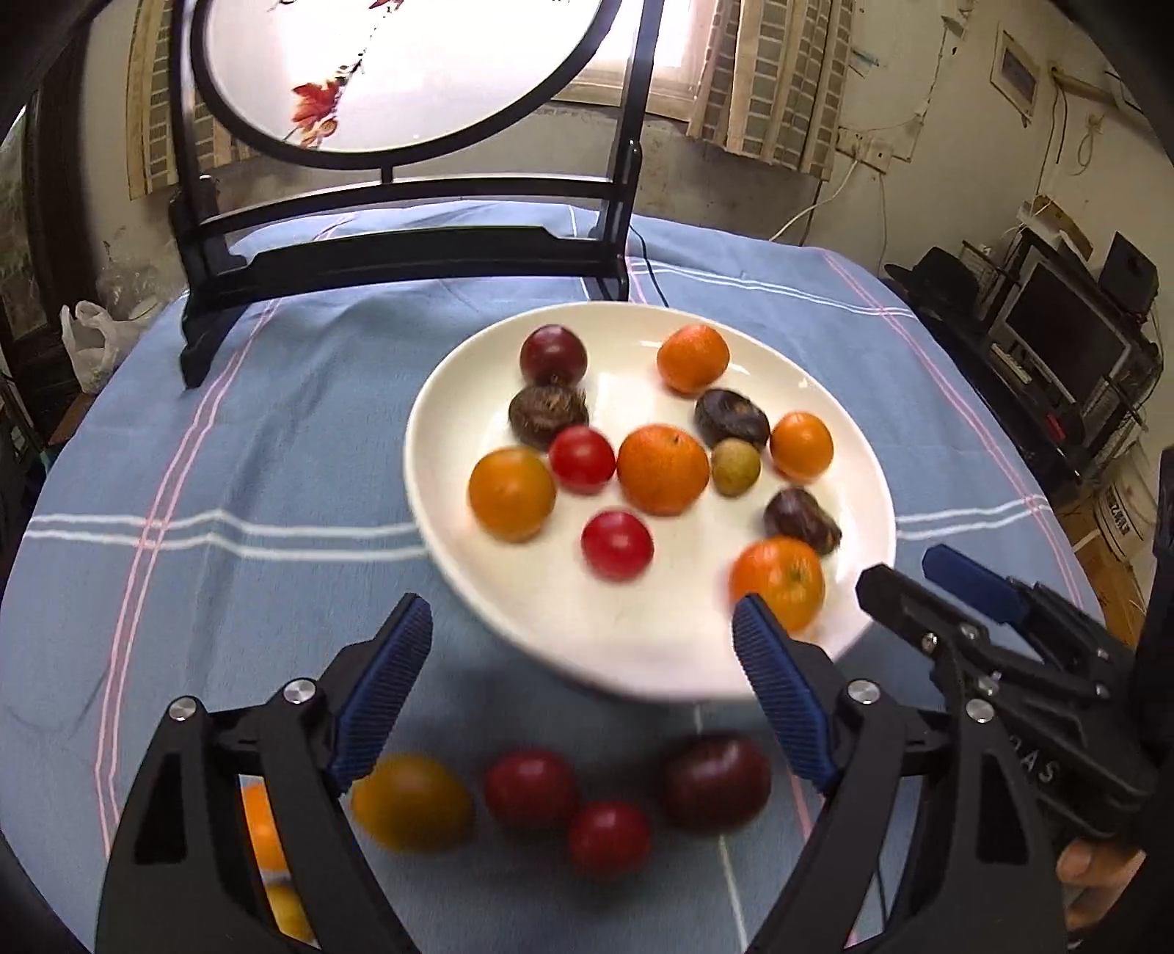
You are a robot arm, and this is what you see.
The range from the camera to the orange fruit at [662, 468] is 19.8 cm.
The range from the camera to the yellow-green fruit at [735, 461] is 22.0 cm.
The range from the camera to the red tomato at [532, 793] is 11.9 cm.
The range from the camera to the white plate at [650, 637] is 17.6 cm.
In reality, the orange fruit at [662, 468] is 4.3 cm wide.
